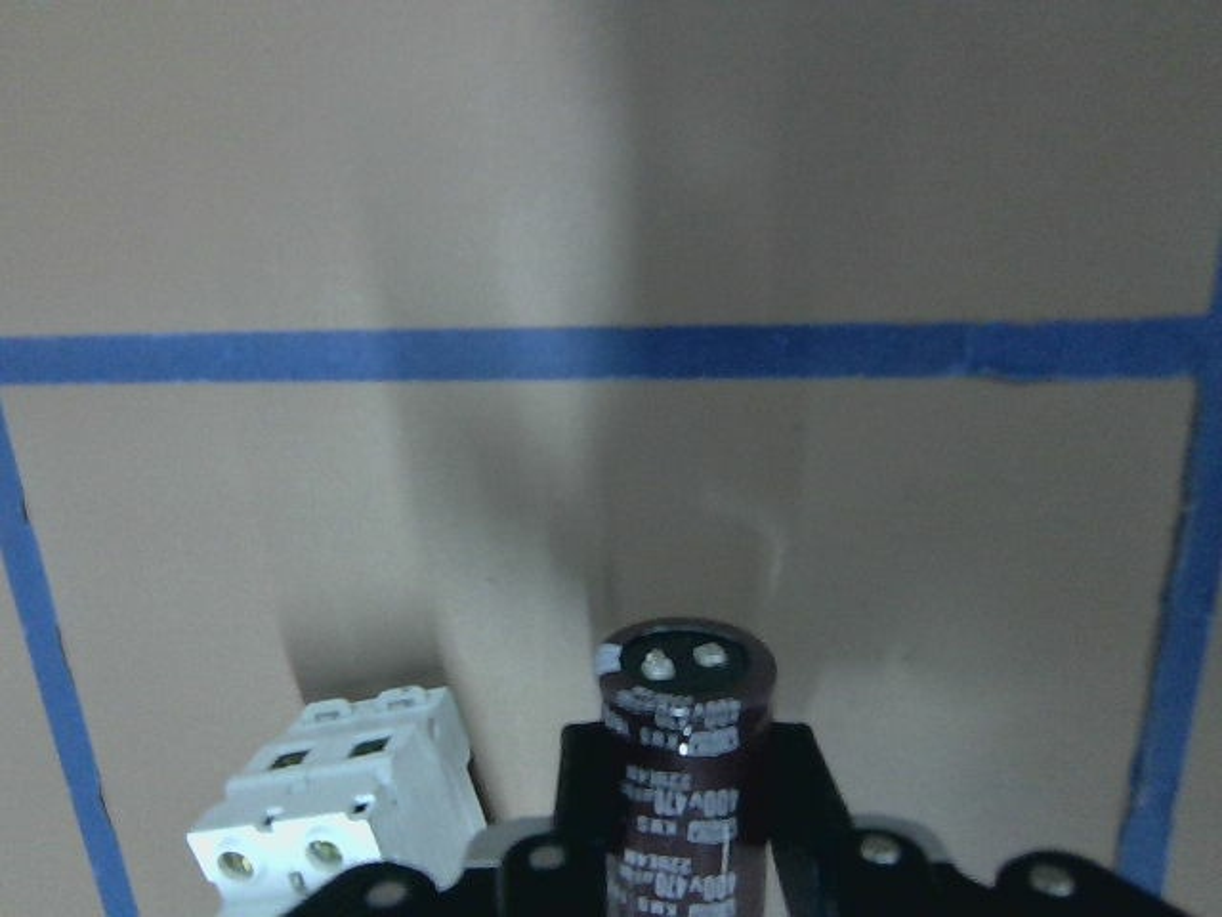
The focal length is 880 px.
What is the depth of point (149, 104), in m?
0.165
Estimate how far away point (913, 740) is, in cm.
18.4
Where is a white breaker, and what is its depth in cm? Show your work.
Location: (367, 782)
Edges: (195, 826), (467, 778)
Apparent size = √((467 − 195)² + (826 − 778)²) = 276 px
Real size ≈ 5.3 cm
Depth = focal length × real size / apparent size = 880 × 5.3 / 276 = 16.9 cm
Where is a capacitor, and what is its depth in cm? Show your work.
Location: (684, 686)
Edges: (617, 767), (764, 767)
Apparent size = 764 − 617 = 147 px
Real size ≈ 2.4 cm
Depth = focal length × real size / apparent size = 880 × 2.4 / 147 = 14.4 cm
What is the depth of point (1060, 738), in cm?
17.9
